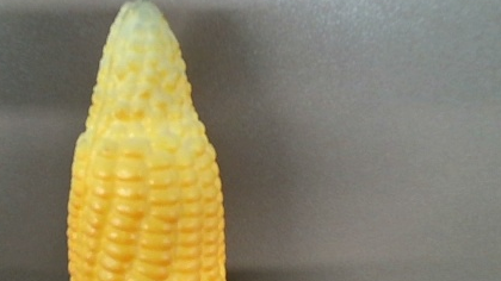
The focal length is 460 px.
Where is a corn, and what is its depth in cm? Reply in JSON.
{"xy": [147, 218], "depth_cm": 11.3}
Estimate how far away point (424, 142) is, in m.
0.141
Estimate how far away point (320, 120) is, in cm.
14.0
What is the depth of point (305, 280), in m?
0.157
